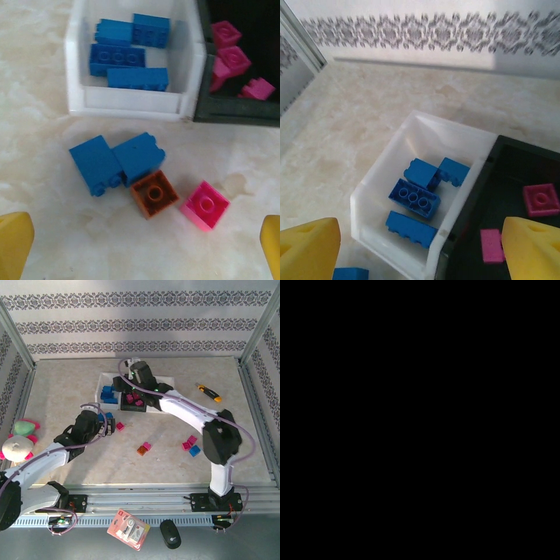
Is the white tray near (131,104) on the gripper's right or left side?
left
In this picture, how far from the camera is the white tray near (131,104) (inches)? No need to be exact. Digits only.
9
